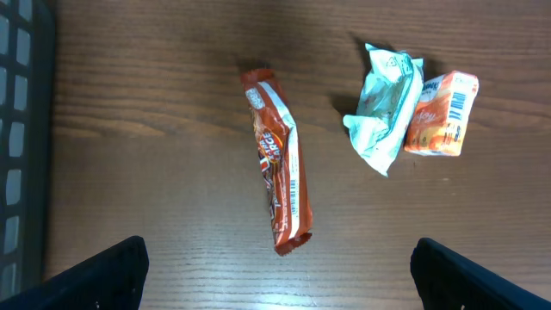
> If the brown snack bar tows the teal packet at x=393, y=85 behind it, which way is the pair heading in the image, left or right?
Left
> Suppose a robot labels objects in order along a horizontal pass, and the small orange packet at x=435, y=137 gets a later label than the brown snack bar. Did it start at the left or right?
Left
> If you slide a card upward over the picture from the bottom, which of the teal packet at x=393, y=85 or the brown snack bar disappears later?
The teal packet
